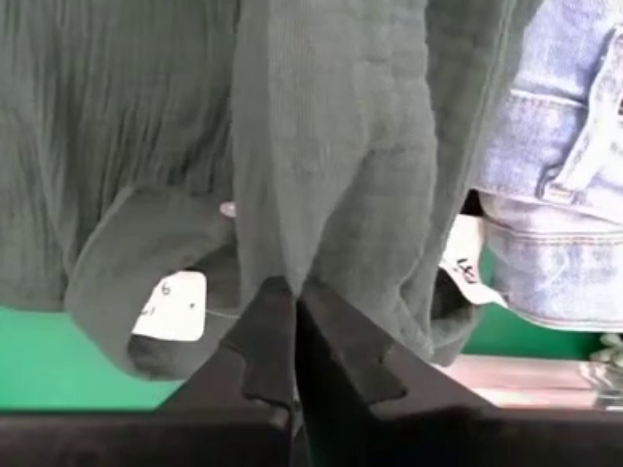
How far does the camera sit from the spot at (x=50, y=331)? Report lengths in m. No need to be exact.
Around 0.25 m.
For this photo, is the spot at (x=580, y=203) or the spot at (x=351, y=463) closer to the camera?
The spot at (x=351, y=463).
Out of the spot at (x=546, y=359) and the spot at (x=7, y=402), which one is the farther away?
The spot at (x=546, y=359).
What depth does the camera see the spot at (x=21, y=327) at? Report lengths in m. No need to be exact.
Around 0.24 m.
